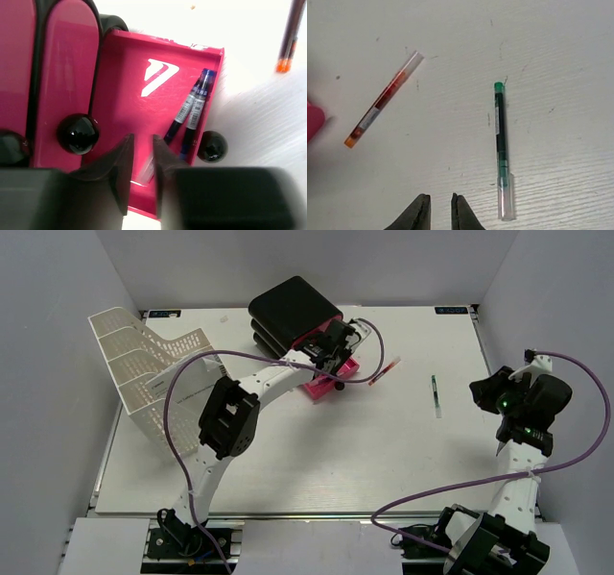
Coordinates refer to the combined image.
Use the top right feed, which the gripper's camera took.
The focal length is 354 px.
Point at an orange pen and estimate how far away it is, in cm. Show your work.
Location: (384, 100)
Endpoints: (347, 145), (419, 54)
Apparent size = sqrt((419 - 347)^2 + (145 - 54)^2) = 116 px
True size: about 14.1 cm
Distance = focal length * true size / apparent size = 354 * 14.1 / 116 = 43.0 cm
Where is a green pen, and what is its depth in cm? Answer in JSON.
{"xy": [500, 145], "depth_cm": 34.9}
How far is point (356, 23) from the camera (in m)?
0.49
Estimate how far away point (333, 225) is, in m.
0.41
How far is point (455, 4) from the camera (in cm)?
42.8
